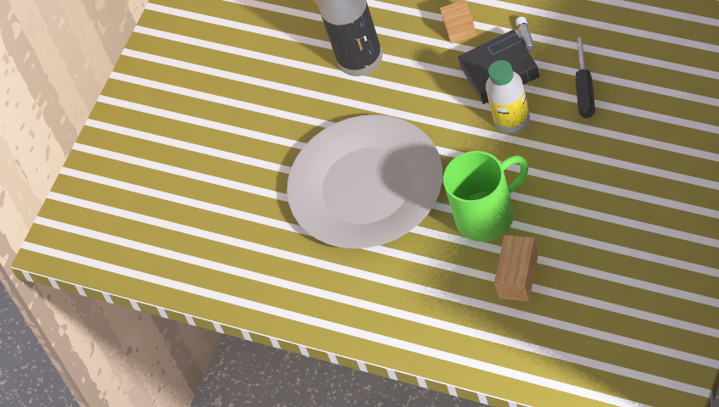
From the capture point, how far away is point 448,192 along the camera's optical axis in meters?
2.897

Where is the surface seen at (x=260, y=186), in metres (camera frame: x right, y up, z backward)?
(-0.130, 0.023, -3.071)

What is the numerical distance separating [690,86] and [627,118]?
0.092 metres

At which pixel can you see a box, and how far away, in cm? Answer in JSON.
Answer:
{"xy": [493, 52], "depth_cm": 308.1}

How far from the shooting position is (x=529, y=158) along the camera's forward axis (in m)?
3.014

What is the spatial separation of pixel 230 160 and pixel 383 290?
30.2cm

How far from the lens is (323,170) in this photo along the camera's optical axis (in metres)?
3.059

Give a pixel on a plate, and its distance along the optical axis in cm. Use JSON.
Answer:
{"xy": [365, 181], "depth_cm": 303.9}

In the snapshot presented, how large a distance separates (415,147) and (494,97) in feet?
0.435

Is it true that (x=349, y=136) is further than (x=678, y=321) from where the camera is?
Yes

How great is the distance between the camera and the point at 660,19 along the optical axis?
121.69 inches

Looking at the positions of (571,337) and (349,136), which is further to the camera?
(349,136)

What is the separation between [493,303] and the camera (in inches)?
114.59

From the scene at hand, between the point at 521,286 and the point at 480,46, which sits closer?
the point at 521,286

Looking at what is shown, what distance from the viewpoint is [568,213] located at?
2959mm

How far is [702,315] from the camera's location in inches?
112.04

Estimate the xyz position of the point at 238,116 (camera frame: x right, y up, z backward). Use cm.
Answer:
(-16.2, 11.6, -313.8)

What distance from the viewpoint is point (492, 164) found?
2930mm

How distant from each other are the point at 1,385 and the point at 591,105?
4.134 ft
